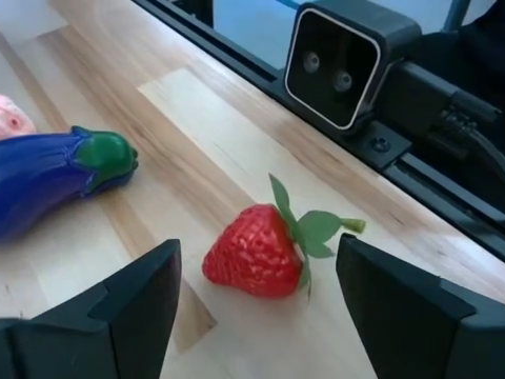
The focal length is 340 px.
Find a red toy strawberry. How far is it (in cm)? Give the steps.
Location: (254, 263)
Endpoints: (241, 213), (310, 270)
Size in pixels = sqrt((310 - 241)^2 + (270 - 213)^2) = 89 px
Real size: about 3.2 cm
Distance = focal length * real size / size in pixels = 340 * 3.2 / 89 = 12.2 cm
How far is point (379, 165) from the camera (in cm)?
16.0
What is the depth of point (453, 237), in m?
0.140
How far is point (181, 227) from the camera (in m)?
0.145
